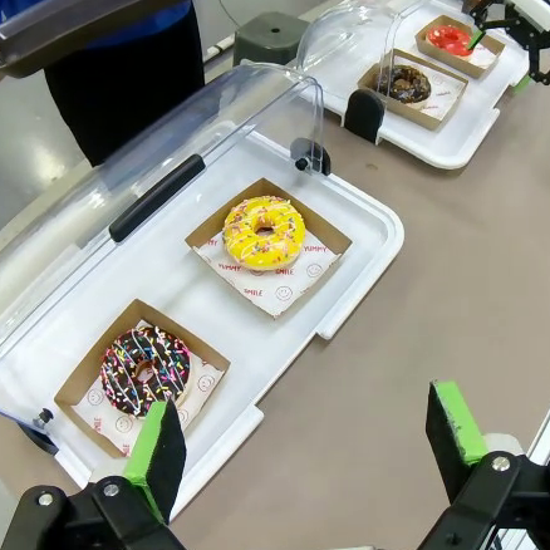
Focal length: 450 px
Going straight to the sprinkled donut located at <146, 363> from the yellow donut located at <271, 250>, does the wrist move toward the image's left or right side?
Left.
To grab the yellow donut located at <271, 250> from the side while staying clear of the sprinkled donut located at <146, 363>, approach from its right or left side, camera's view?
Right.
